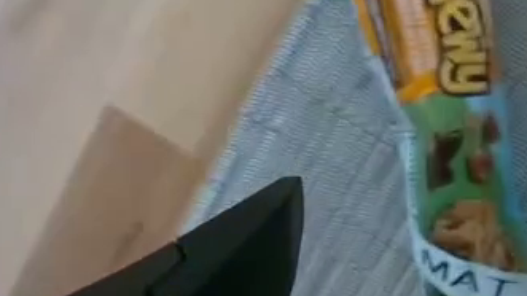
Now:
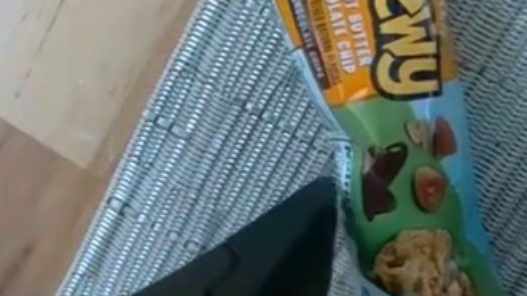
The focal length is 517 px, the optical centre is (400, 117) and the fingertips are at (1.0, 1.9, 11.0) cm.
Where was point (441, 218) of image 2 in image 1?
[490, 192]
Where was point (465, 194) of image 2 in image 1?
[507, 175]
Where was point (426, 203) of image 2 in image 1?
[478, 178]
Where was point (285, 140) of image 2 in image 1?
[357, 134]
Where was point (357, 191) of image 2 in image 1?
[421, 168]
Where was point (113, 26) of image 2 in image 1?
[219, 40]
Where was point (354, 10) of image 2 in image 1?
[422, 27]
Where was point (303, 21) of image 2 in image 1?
[382, 35]
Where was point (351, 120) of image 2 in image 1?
[418, 112]
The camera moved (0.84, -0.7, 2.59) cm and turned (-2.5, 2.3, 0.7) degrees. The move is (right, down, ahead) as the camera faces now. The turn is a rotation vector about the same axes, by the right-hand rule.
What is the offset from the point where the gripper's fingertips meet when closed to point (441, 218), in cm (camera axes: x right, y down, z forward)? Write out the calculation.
Match in image 1: (490, 192)
Lens distortion: small
Without the rotation = (490, 192) rotated by (2.5, -2.3, -0.7) degrees = (469, 168)
Parallax in y = 168 - 218 = -50 px
Pixels from centre = 168 - 117 = 51 px
Depth = (focal length * move down - pixels from centre * move ahead) / parallax = (517 * (-0.7) - 51 * 2.59) / (-50) = (-361.9 - 132.09) / (-50) = -493.99 / (-50) = 9.9 cm
Right of the camera = (x - centre x) * depth / focal length = (441 - 400) * 9.9 / 517 = 0.8 cm
Down from the camera = (y - centre y) * depth / focal length = (218 - 117) * 9.9 / 517 = 1.9 cm
From the fingertips = (right, down, depth) - fingertips = (0.8, 1.9, 9.9) - (1.0, 1.9, 11.0) = (-0.2, 0.0, -1.1) cm
Between the fingers? yes
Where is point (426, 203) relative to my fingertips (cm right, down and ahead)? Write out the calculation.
Match in image 1: (478, 178)
Lens distortion: small
Without the rotation = (478, 178) rotated by (2.5, -2.3, -0.7) degrees = (457, 154)
Parallax in y = 154 - 203 = -49 px
Pixels from centre = 154 - 117 = 37 px
Depth = (focal length * move down - pixels from centre * move ahead) / parallax = (517 * (-0.7) - 37 * 2.59) / (-49) = (-361.9 - 95.83) / (-49) = -457.73 / (-49) = 9.3 cm
Right of the camera = (x - centre x) * depth / focal length = (426 - 400) * 9.3 / 517 = 0.5 cm
Down from the camera = (y - centre y) * depth / focal length = (203 - 117) * 9.3 / 517 = 1.5 cm
From the fingertips = (right, down, depth) - fingertips = (0.5, 1.5, 9.3) - (1.0, 1.9, 11.0) = (-0.5, -0.4, -1.7) cm
Between the fingers? yes
